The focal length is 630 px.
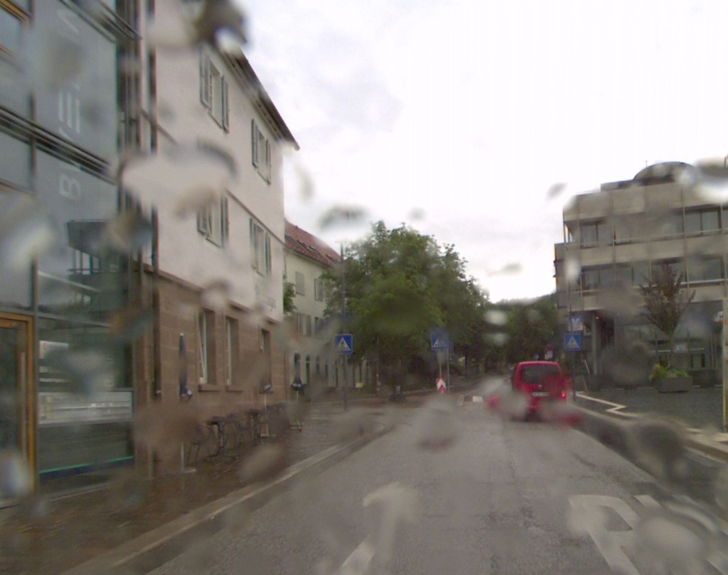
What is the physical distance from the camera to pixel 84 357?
10573 millimetres

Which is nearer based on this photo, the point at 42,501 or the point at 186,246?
the point at 42,501

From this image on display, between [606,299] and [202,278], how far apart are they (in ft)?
123

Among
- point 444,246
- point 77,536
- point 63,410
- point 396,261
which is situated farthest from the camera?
point 444,246

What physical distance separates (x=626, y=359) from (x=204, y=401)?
33.9m

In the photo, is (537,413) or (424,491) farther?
(537,413)

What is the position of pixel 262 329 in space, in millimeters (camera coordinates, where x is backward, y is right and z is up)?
(-16750, -2476, -1124)

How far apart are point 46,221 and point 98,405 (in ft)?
8.28

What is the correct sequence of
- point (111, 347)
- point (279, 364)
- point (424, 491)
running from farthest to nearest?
point (279, 364)
point (111, 347)
point (424, 491)

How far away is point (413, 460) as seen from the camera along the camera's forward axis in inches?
413

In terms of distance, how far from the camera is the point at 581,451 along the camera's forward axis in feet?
36.7

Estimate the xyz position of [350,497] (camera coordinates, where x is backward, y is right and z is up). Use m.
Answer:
(-7.54, -0.14, -2.55)

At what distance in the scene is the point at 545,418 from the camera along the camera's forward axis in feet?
62.2

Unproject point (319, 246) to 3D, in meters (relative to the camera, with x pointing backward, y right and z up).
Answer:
(-60.42, -3.62, 3.54)

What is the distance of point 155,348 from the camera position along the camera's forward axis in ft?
35.0

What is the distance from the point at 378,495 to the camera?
300 inches

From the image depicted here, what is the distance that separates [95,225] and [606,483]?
829 cm

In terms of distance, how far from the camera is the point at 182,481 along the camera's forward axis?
1014cm

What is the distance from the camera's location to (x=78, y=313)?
1069cm

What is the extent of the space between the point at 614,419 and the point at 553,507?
1225 cm

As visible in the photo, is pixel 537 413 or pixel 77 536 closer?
pixel 77 536

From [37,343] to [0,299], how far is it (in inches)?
70.0

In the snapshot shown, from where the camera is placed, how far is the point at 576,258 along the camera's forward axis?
4556 cm
